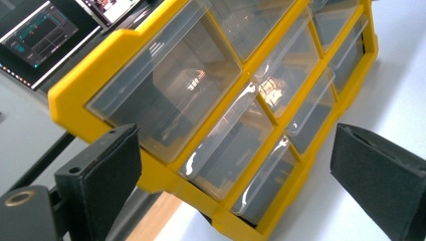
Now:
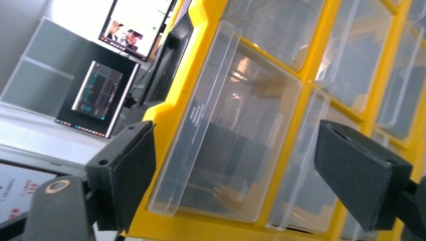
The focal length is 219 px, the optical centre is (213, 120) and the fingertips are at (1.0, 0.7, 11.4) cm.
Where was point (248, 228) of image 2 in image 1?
[164, 166]
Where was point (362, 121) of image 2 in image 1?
[277, 124]
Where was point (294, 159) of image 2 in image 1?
[212, 133]
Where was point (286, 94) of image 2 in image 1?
[228, 77]
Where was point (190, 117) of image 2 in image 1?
[149, 49]
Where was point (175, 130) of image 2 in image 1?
[134, 52]
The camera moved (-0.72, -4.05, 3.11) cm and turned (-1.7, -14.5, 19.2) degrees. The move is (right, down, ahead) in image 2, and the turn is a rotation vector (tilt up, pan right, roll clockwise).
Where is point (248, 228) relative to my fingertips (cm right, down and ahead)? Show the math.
In image 1: (164, 166)
Lens distortion: small
Without the rotation = (164, 166) rotated by (1.7, 14.5, -19.2) degrees = (236, 163)
Disparity in y = 163 − 228 = -65 px
Pixels from centre = 163 − 120 = 43 px
Depth = (focal length × move down − pixels from centre × move ahead) ÷ disparity = (219 × (-4.05) − 43 × 3.11) ÷ (-65) = (-886.95 − 133.73) ÷ (-65) = -1020.68 ÷ (-65) = 15.7 cm
Right of the camera = (x − centre x) × depth ÷ focal length = (248 − 213) × 15.7 ÷ 219 = 2.5 cm
Down from the camera = (y − centre y) × depth ÷ focal length = (228 − 120) × 15.7 ÷ 219 = 7.7 cm
From the fingertips = (right, down, depth) − fingertips = (2.5, 7.7, 15.7) − (1.0, 0.7, 11.4) = (1.5, 7.0, 4.3) cm
Is that point where the fingertips would close? no
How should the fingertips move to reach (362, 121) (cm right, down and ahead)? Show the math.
In image 1: (277, 124)
Lens distortion: small
Without the rotation = (277, 124) rotated by (1.7, 14.5, -19.2) degrees = (339, 84)
Disparity in y = 84 − 121 = -37 px
Pixels from centre = 84 − 120 = -36 px
Depth = (focal length × move down − pixels from centre × move ahead) ÷ disparity = (219 × (-4.05) − (-36) × 3.11) ÷ (-37) = (-886.95 − (-111.96)) ÷ (-37) = -774.99 ÷ (-37) = 20.9 cm
Right of the camera = (x − centre x) × depth ÷ focal length = (362 − 213) × 20.9 ÷ 219 = 14.2 cm
Down from the camera = (y − centre y) × depth ÷ focal length = (121 − 120) × 20.9 ÷ 219 = 0.1 cm
From the fingertips = (right, down, depth) − fingertips = (14.2, 0.1, 20.9) − (1.0, 0.7, 11.4) = (13.2, -0.6, 9.5) cm
Is that point where the fingertips would close? no
